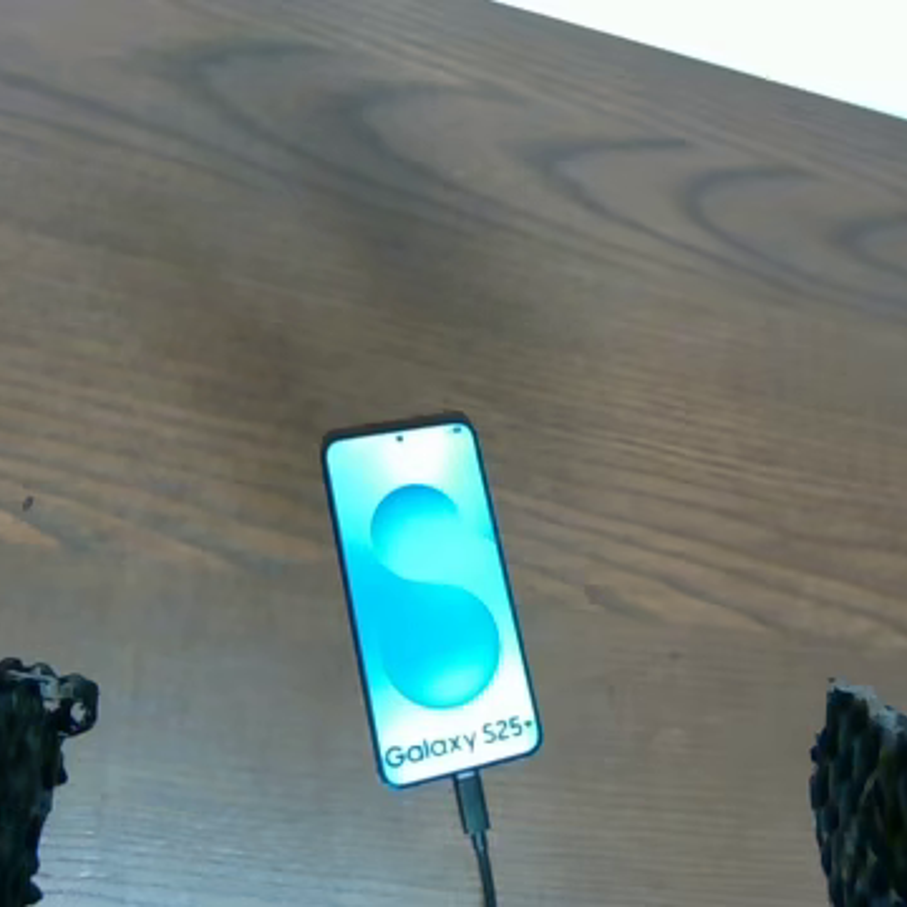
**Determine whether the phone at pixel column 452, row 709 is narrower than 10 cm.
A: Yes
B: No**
A

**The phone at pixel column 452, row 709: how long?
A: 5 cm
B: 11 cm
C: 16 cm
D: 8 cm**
C

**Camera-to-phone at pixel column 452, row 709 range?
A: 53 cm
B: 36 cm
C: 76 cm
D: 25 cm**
B

